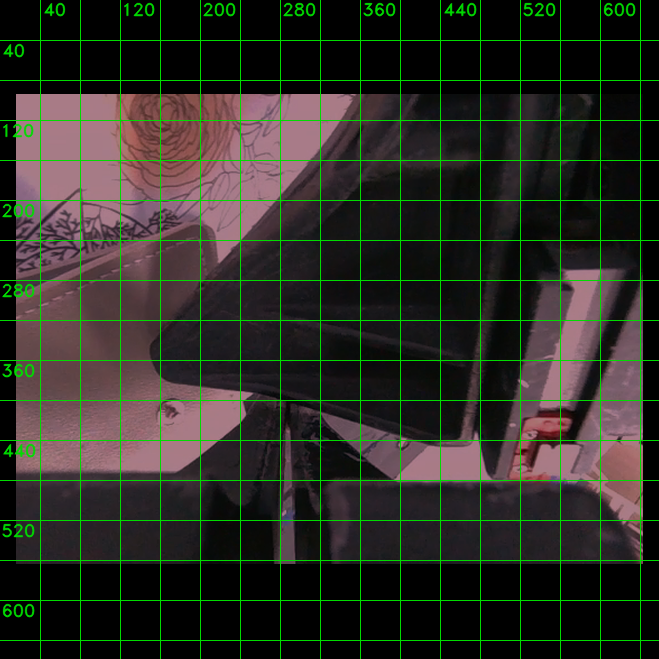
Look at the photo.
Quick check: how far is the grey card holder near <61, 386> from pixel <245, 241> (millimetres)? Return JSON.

{"result_mm": 57}

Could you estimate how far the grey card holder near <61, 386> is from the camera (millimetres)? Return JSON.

{"result_mm": 110}

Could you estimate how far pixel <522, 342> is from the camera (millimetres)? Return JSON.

{"result_mm": 79}

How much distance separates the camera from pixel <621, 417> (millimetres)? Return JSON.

{"result_mm": 84}

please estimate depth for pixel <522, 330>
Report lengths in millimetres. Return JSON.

{"result_mm": 78}

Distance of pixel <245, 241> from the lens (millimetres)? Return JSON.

{"result_mm": 104}

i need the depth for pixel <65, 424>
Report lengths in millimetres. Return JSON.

{"result_mm": 115}

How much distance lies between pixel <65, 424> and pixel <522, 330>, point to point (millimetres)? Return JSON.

{"result_mm": 106}

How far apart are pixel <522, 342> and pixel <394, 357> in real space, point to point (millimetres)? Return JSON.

{"result_mm": 37}

